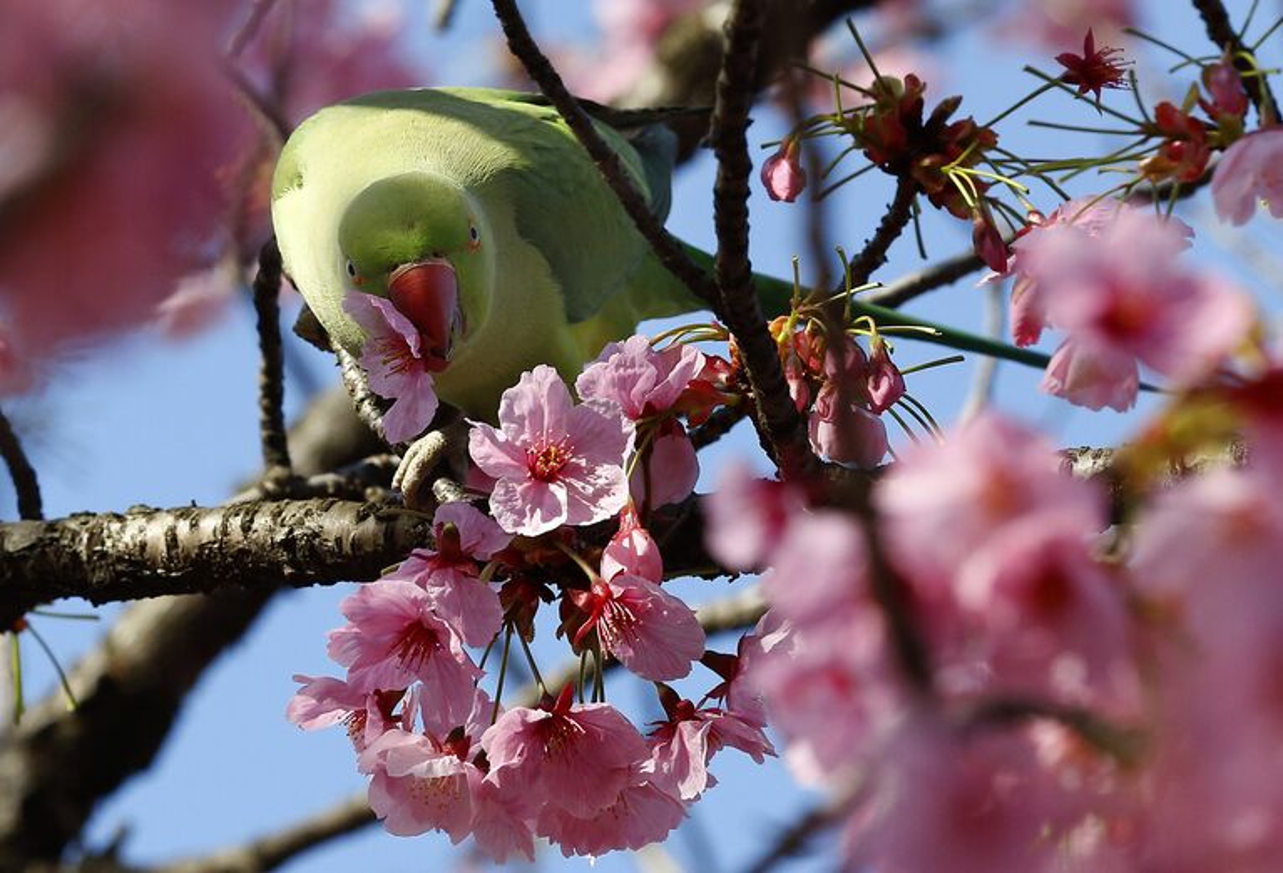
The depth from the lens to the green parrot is 53 cm.
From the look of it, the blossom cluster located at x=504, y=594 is 43 cm from the camera.
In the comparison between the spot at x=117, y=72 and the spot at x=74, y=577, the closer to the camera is the spot at x=117, y=72.
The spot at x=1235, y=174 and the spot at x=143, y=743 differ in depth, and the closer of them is the spot at x=1235, y=174.
